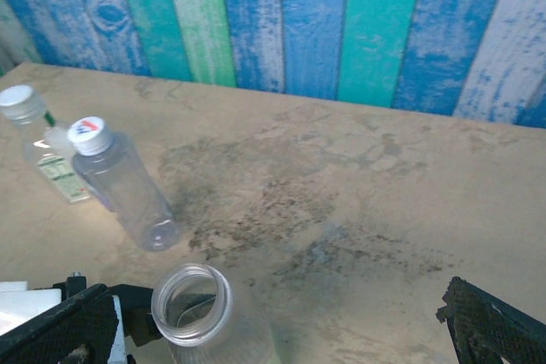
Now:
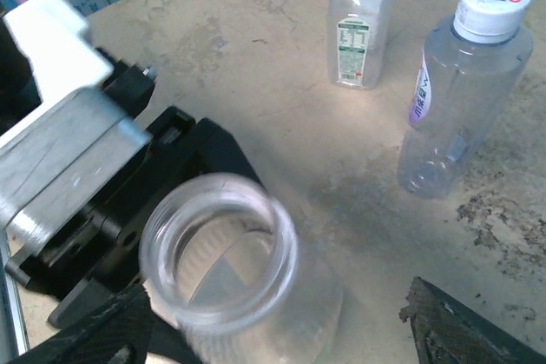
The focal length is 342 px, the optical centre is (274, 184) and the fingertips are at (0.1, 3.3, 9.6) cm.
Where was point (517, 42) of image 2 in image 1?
[120, 142]
